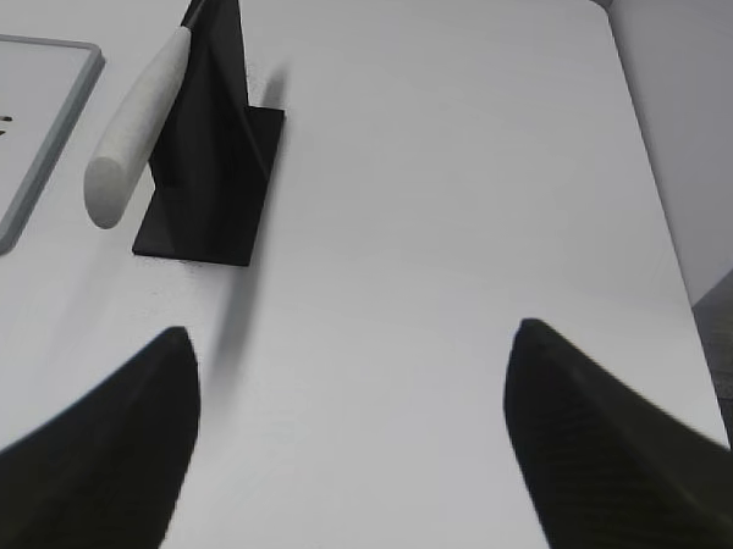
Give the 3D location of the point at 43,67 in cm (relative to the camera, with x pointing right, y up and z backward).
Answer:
(-26.8, 17.2, -49.3)

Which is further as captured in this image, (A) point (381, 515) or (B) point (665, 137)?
(B) point (665, 137)

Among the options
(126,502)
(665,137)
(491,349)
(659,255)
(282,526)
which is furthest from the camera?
(665,137)

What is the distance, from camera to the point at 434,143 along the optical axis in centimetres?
48.9

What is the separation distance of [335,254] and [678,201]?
0.870 ft

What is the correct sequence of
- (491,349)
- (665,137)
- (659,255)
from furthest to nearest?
(665,137) → (659,255) → (491,349)

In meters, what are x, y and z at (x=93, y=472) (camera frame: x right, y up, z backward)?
(-0.033, -0.024, -0.075)

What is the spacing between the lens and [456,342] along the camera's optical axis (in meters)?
0.392

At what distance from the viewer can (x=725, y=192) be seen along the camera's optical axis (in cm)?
40.8

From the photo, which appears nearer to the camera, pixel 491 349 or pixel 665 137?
pixel 491 349

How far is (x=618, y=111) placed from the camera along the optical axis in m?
0.529

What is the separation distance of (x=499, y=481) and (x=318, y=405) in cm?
11.1

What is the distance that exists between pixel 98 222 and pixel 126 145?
0.120ft

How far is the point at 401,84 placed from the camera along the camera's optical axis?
526 mm

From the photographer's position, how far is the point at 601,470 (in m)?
0.083

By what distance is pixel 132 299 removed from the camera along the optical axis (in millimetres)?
389

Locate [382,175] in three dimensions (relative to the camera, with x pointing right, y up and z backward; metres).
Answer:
(0.013, 0.078, -0.466)

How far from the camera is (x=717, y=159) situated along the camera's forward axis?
0.419m

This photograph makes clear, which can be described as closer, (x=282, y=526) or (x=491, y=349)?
(x=282, y=526)

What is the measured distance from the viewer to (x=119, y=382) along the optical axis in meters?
0.094

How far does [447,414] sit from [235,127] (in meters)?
0.233

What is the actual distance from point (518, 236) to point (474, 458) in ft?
0.557

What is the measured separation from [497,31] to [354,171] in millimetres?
239
